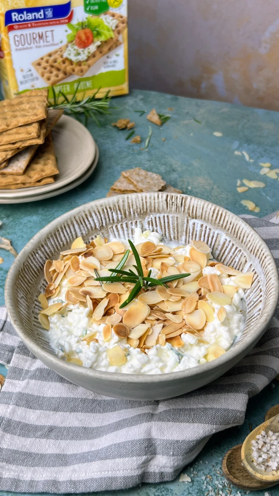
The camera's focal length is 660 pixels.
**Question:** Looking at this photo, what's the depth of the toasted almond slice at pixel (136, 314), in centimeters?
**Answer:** The depth is 41.3 centimeters.

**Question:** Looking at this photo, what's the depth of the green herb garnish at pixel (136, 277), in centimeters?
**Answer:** The depth is 42.7 centimeters.

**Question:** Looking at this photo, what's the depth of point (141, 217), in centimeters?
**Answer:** The depth is 49.7 centimeters.

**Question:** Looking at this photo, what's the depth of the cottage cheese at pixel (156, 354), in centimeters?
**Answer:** The depth is 39.4 centimeters.

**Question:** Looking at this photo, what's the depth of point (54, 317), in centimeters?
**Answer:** The depth is 42.6 centimeters.

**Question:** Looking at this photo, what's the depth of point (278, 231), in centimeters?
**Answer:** The depth is 52.7 centimeters.

